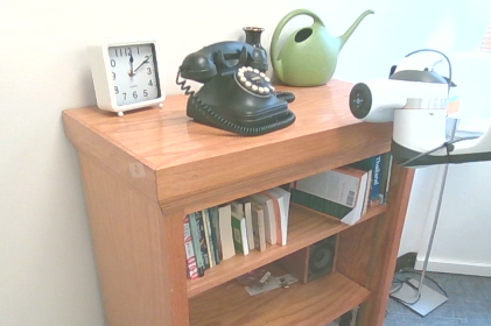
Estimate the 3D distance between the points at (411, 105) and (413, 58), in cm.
17.2
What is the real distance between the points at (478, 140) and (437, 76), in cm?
14.8
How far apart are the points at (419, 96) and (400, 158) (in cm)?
11.8
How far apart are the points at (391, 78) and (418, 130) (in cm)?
11.6
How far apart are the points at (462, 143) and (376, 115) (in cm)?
17.2
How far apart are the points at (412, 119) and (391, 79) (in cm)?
9.0
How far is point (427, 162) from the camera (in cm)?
86.1
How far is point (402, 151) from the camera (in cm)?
87.9
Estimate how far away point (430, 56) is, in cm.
96.5
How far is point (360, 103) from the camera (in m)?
0.89
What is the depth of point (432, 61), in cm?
96.4
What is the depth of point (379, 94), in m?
0.87
